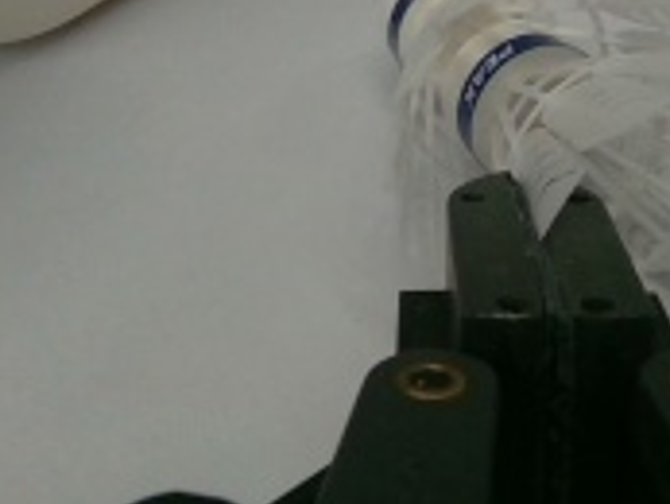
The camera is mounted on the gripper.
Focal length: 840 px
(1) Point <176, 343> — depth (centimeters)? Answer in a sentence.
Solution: The range from the camera to point <176, 343> is 15.8 centimeters.
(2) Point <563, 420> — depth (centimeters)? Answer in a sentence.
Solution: The range from the camera to point <563, 420> is 7.7 centimeters.
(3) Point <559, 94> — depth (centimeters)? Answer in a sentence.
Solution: The range from the camera to point <559, 94> is 12.0 centimeters.
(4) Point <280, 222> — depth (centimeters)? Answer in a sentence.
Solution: The range from the camera to point <280, 222> is 16.8 centimeters.
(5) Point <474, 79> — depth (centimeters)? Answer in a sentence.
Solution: The range from the camera to point <474, 79> is 14.0 centimeters.
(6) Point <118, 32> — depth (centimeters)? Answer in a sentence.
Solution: The range from the camera to point <118, 32> is 22.3 centimeters.
